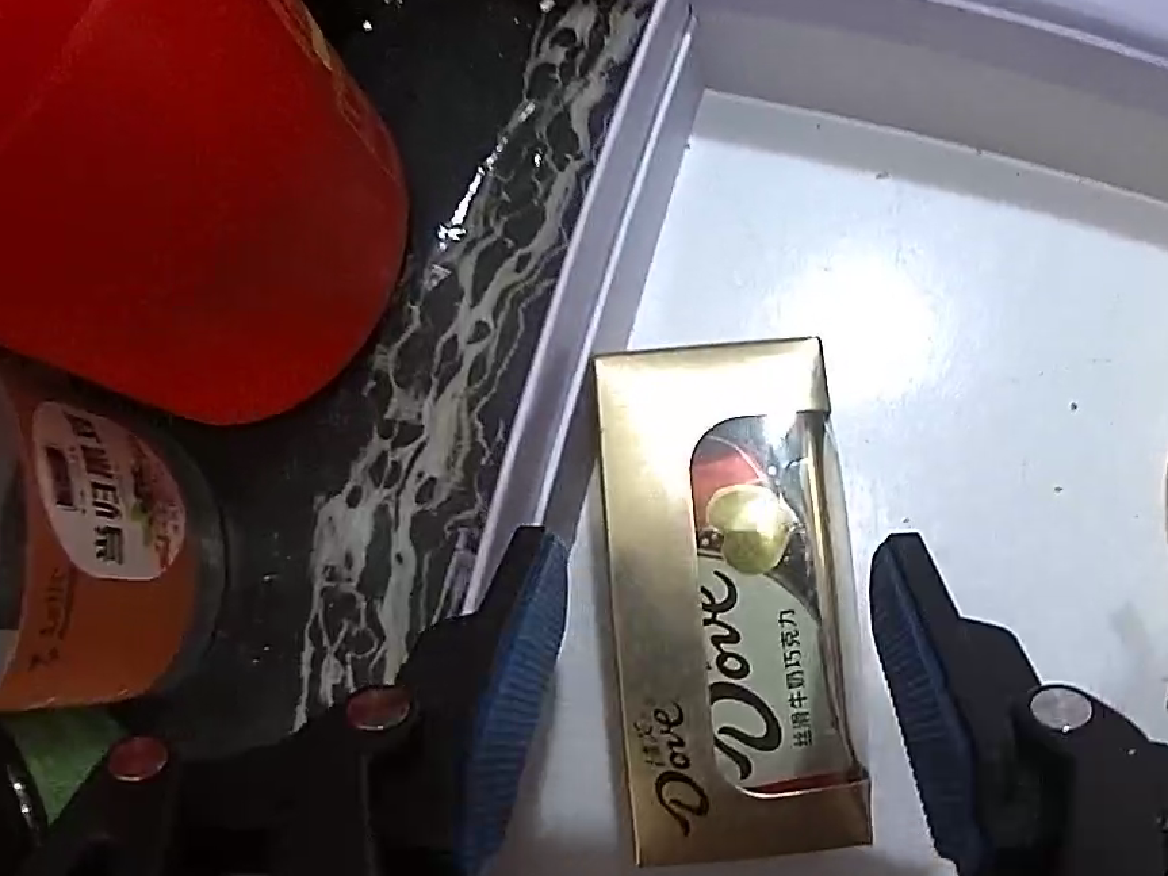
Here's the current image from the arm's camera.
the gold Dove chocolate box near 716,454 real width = 4 cm
